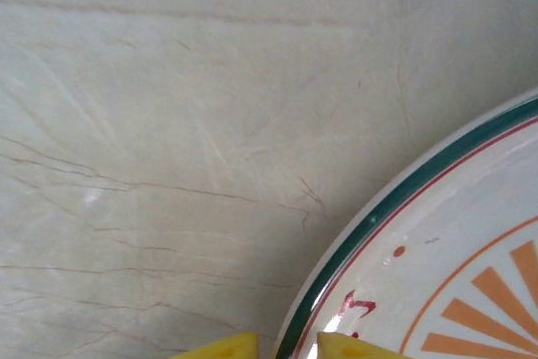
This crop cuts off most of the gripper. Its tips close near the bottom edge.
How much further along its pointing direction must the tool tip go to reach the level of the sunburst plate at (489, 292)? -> 2 centimeters
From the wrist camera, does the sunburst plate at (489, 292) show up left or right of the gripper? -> right
